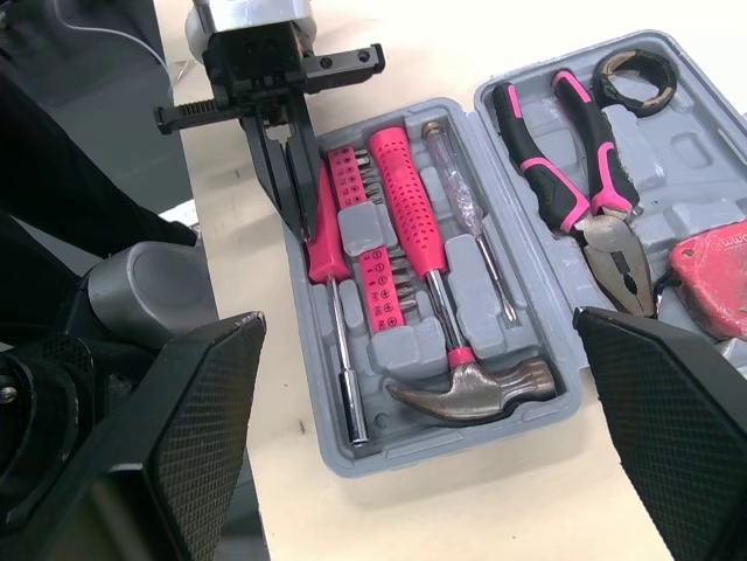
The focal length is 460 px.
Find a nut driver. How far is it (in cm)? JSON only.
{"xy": [322, 240], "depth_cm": 24.8}
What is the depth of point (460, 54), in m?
0.324
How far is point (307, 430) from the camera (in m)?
0.230
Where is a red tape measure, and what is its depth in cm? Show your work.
Location: (711, 274)
Opposite edges: (708, 230), (708, 331)
Size in the image = 331 - 230 = 101 px
Actual size ≈ 4.8 cm
Depth = focal length × actual size / size in the image = 460 × 4.8 / 101 = 21.9 cm
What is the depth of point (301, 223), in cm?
24.3
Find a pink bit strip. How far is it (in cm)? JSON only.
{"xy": [374, 253], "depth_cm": 24.6}
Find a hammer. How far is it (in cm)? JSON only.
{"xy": [412, 223], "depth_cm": 24.7}
